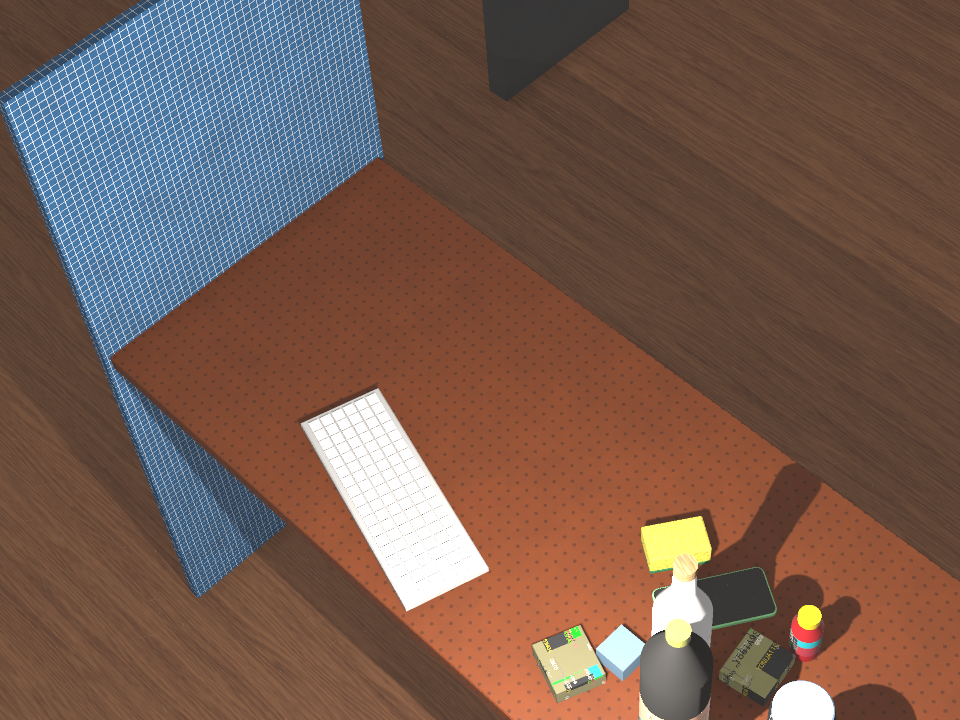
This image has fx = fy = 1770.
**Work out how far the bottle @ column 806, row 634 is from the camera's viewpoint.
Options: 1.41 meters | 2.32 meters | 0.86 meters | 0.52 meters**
2.32 meters

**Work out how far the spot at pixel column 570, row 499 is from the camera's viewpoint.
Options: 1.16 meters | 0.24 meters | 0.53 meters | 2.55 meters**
2.55 meters

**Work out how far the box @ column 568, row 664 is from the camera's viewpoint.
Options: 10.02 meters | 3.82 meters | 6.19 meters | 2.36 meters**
2.36 meters

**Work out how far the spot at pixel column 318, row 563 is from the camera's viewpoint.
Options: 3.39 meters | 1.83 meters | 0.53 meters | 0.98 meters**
3.39 meters

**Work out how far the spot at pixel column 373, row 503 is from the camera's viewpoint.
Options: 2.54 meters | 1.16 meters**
2.54 meters

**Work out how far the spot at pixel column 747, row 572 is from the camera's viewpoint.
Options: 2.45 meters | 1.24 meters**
2.45 meters

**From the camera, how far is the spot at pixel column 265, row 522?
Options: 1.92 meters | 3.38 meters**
3.38 meters

